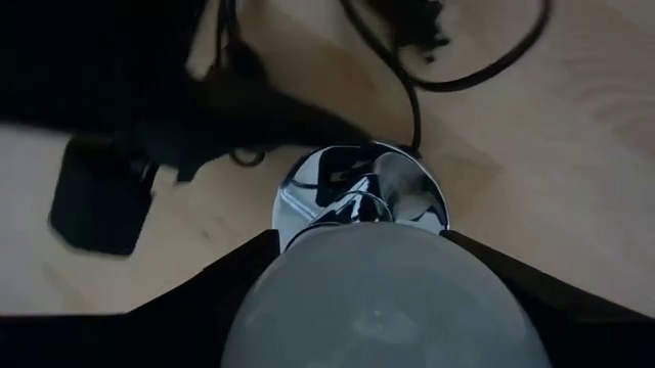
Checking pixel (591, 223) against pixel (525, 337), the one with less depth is pixel (525, 337).
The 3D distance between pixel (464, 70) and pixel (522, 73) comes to 2.7 centimetres.
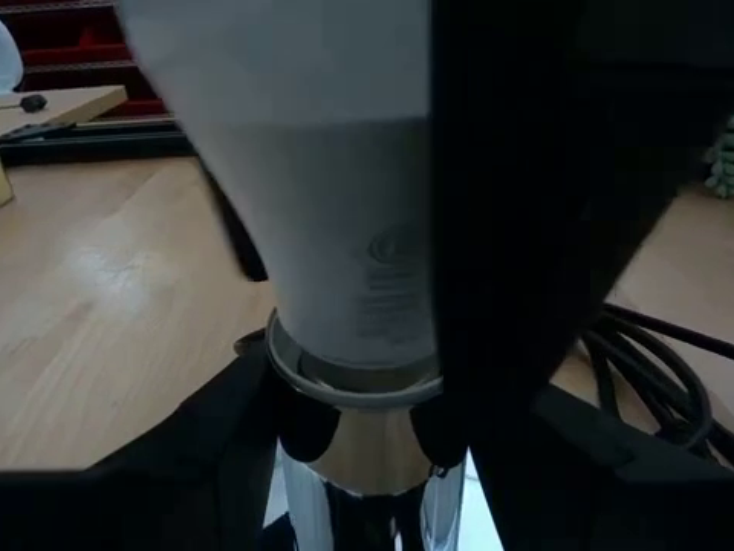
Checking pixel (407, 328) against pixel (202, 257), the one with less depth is pixel (407, 328).
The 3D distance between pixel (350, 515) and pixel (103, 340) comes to 17.7 centimetres.
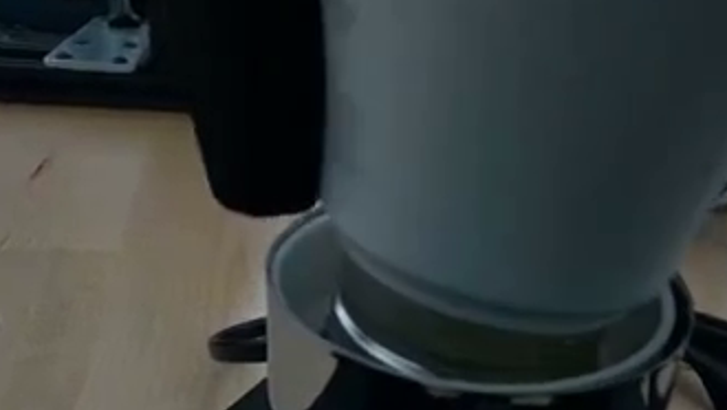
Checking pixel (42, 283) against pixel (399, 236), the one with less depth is pixel (399, 236).
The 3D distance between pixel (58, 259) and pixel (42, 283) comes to 2.1 centimetres.
